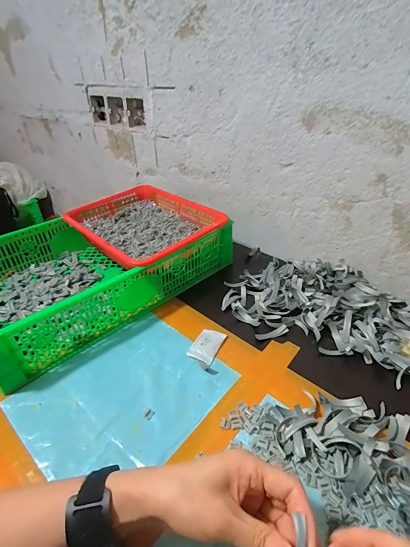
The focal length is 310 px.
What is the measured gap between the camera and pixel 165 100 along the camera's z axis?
27.78 inches

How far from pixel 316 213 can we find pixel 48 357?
0.524 m

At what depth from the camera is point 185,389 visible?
0.417m

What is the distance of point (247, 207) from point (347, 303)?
0.305 metres

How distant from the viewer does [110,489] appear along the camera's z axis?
9.93 inches

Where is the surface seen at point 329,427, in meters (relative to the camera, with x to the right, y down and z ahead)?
(0.144, 0.178, 0.354)

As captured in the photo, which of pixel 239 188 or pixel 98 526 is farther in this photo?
pixel 239 188

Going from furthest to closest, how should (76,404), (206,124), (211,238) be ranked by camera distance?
(206,124) → (211,238) → (76,404)

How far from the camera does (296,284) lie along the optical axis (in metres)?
0.573

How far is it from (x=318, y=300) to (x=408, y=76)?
0.340 meters

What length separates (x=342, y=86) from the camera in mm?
470

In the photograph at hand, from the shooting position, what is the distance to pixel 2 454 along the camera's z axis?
0.348m

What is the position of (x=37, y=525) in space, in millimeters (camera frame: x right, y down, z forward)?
(-134, 202, 245)

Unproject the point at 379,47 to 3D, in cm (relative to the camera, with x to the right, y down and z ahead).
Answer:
(23.9, -30.9, 42.2)

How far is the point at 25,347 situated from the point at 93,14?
79.4 cm

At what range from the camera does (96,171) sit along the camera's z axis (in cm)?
114.8

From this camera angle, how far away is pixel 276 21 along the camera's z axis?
1.604ft

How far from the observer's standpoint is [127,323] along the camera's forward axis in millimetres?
527

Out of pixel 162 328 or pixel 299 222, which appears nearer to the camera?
pixel 162 328

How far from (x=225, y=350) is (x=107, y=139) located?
0.769 m

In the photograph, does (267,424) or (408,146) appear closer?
(267,424)

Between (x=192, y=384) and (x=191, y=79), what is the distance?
23.65 inches

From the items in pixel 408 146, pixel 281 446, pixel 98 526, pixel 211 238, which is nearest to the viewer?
pixel 98 526
